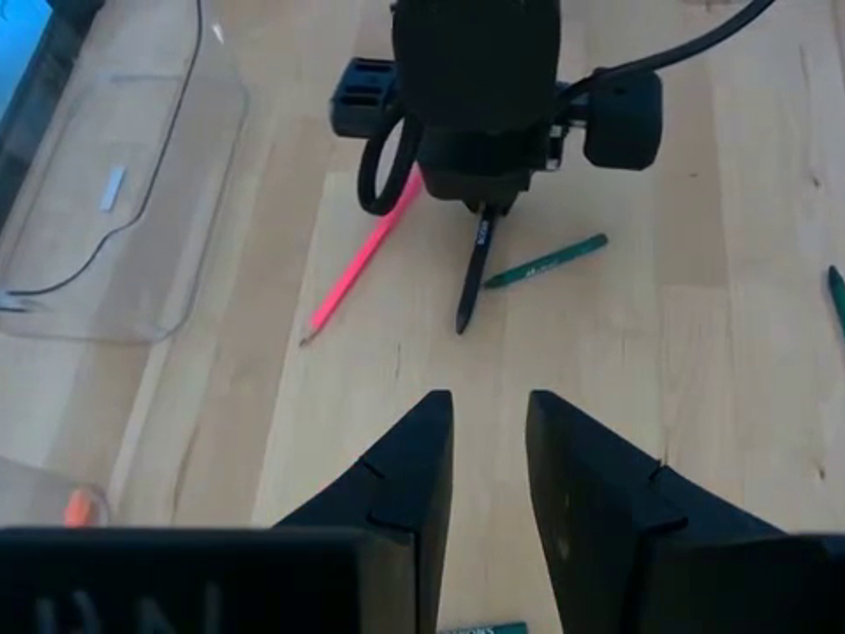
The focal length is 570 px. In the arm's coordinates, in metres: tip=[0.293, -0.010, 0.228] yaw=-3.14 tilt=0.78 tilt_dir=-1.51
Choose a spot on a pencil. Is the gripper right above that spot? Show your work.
Pencil: at (840, 291)
Spot straight below the gripper: (482, 530)
Error right in the image ≈ 0.233 m
Error up in the image ≈ 0.142 m
Image right, in the arm's axes = (cos(yaw), sin(yaw)) = (cos(-3.14), sin(-3.14)) = (-1.000, -0.002)
Image up, in the arm's axes = (-sin(yaw), cos(yaw)) = (0.002, -1.000)
Move = error right × image right + error up × image up = 0.233 × (-1.000, -0.002) + 0.142 × (0.002, -1.000) = (-0.233, -0.142) m
Target = tip + move = (0.293, -0.010) + (-0.233, -0.142) = (0.060, -0.152) m
Distance to move = √((-0.233)² + (-0.142)²) = 0.273 m
Lined up (within 0.02 m)? 0.273 ≥ 0.02, so no
